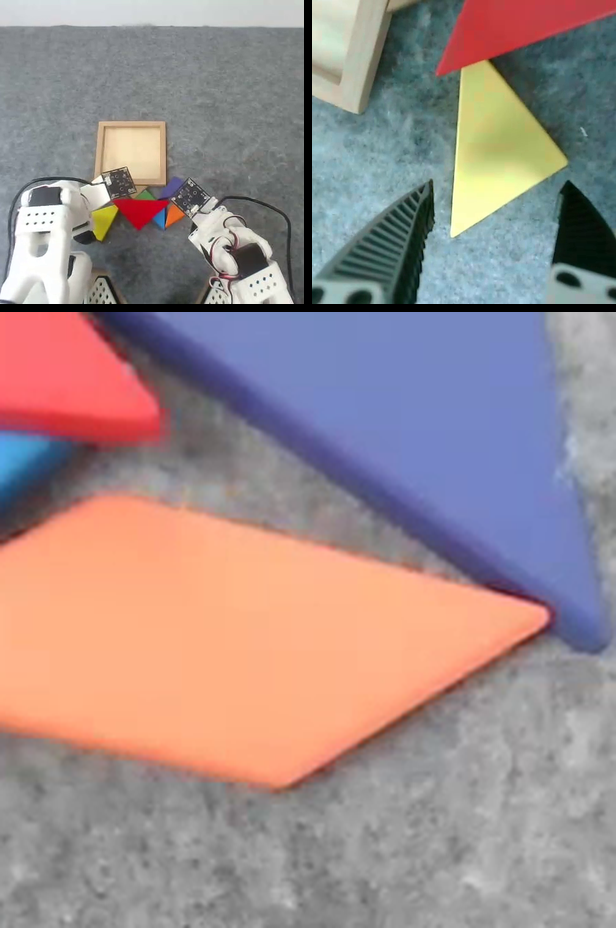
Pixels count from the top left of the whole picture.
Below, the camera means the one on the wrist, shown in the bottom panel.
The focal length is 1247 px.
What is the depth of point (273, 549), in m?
0.131
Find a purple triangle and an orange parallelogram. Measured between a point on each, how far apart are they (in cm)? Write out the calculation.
Purple triangle: at (383, 371), depth: about 13.4 cm
Orange parallelogram: at (163, 643), depth: about 12.8 cm
Offset in the image plane: about 3.7 cm
Depth offset = 13.4 - 12.8 = 0.6 cm
Distance = sqrt(offset in the image plane^2 + depth offset^2) = sqrt(3.7^2 + 0.6^2) = 3.7 cm
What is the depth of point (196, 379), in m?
0.136
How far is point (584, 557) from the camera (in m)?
0.136
